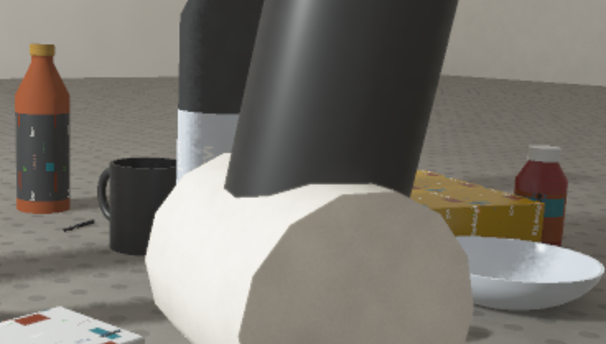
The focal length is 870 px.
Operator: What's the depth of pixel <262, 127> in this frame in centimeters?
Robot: 30.7
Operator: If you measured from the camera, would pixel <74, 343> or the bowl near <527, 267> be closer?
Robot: pixel <74, 343>
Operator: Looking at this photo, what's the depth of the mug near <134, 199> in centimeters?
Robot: 83.5
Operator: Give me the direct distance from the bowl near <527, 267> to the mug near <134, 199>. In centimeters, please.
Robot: 36.9
